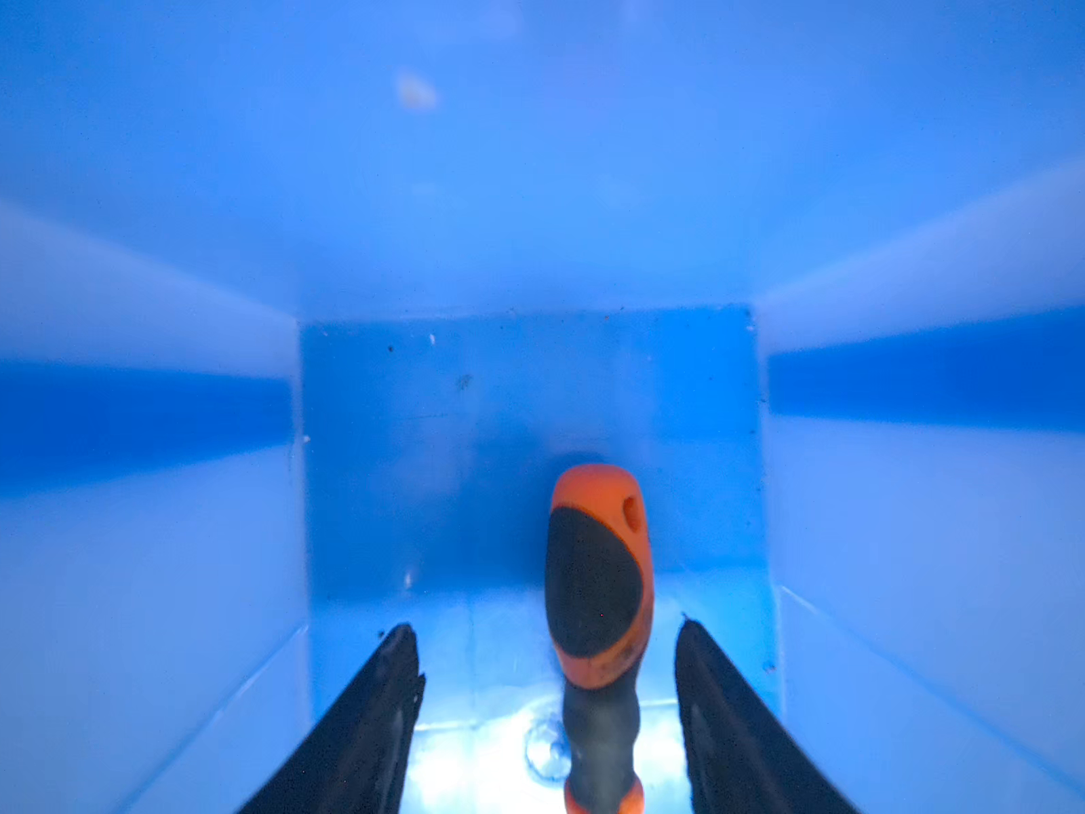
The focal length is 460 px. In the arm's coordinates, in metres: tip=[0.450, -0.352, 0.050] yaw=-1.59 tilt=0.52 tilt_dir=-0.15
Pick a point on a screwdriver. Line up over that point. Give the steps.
Screwdriver: at (594, 578)
Going straight down, the gripper lands at: (544, 634)
Error right in the picture ≈ 0.011 m
Error up in the picture ≈ 0.013 m
Picture right, in the arm's axes = (cos(yaw), sin(yaw)) = (cos(-1.59), sin(-1.59)) = (-0.019, -1.000)
Picture up, in the arm's axes = (-sin(yaw), cos(yaw)) = (1.000, -0.019)
Move = error right × picture right + error up × picture up = 0.011 × (-0.019, -1.000) + 0.013 × (1.000, -0.019) = (0.013, -0.011) m
New position = tip + move = (0.450, -0.352) + (0.013, -0.011) = (0.463, -0.363) m
Length of the move = √(0.013² + (-0.011)²) = 0.017 m
Lined up already (within 0.02 m)? 0.017 < 0.02, so yes
